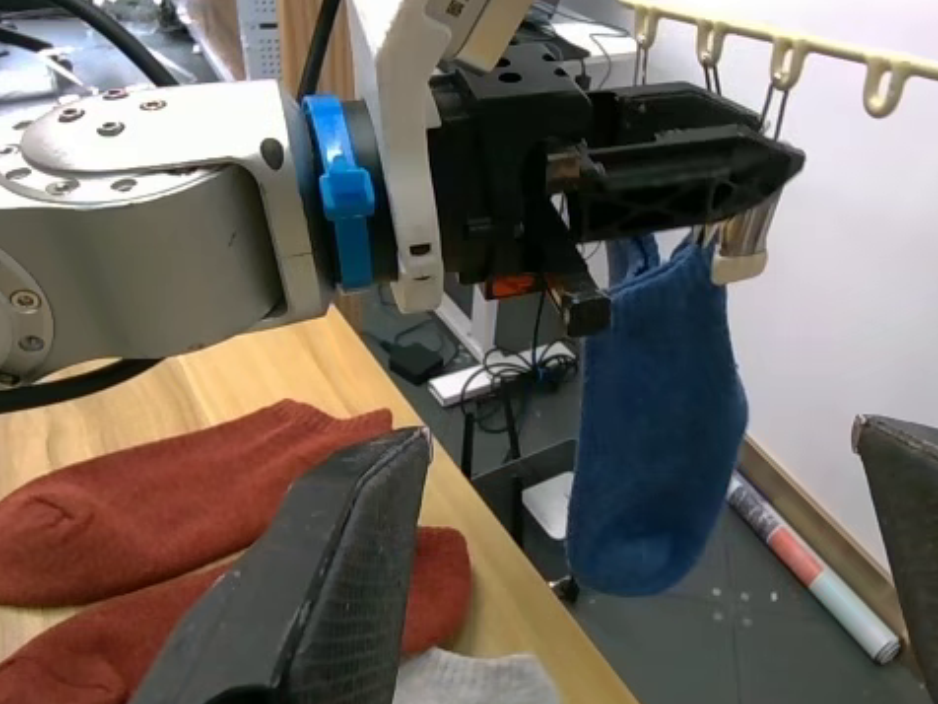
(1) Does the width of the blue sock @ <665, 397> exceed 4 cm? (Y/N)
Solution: Y
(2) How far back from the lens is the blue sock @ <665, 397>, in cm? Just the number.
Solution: 32.0
